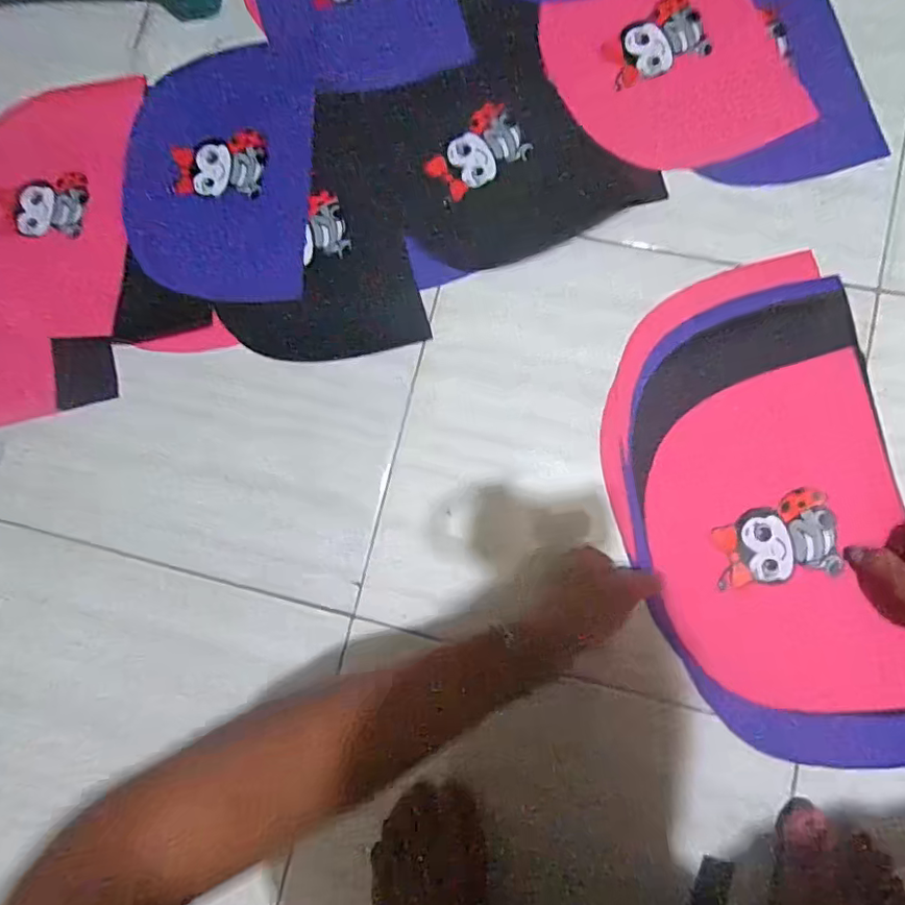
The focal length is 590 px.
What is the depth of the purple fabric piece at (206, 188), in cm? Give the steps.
Edges: (224, 51), (225, 303)
Real span ≈ 26.0 cm
Span in the image = √((225 − 224)² + (303 − 51)²) = 252 px
Distance from the camera = focal length × real span / span in the image = 590 × 26.0 / 252 = 60.9 cm
